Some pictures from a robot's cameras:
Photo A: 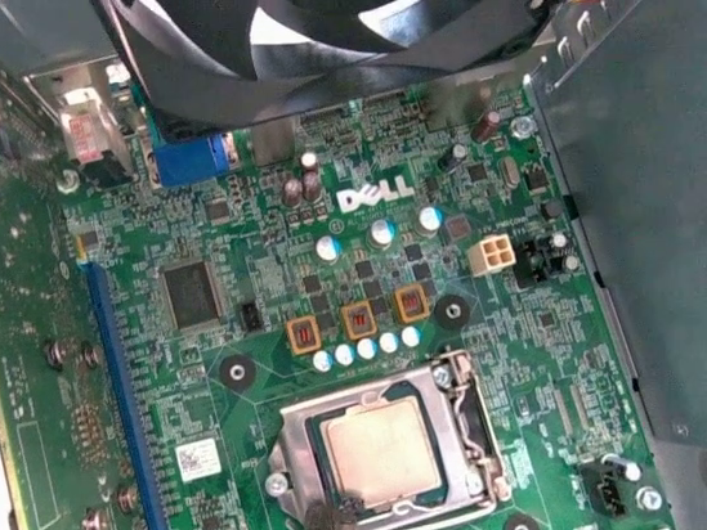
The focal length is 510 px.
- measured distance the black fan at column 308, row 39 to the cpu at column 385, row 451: 0.119 m
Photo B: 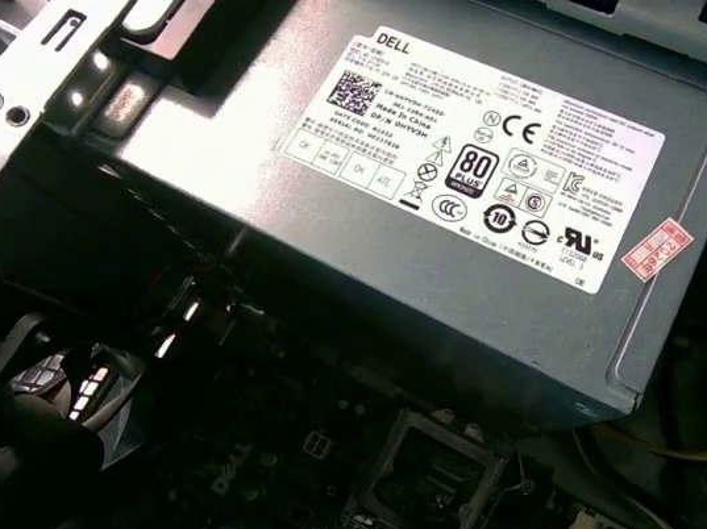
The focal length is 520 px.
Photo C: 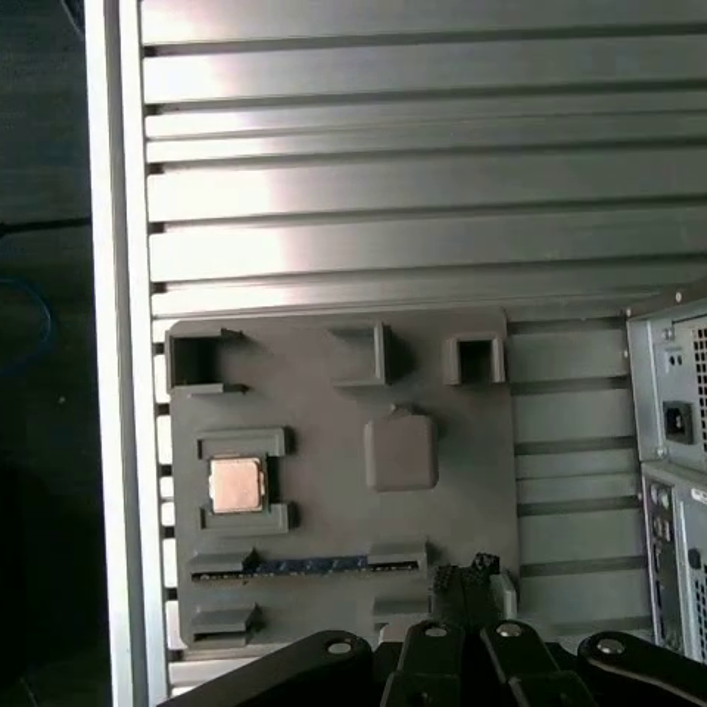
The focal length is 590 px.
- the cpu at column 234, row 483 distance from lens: 0.360 m
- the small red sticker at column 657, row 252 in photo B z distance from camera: 0.110 m
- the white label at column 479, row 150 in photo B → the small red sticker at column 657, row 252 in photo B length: 0.044 m
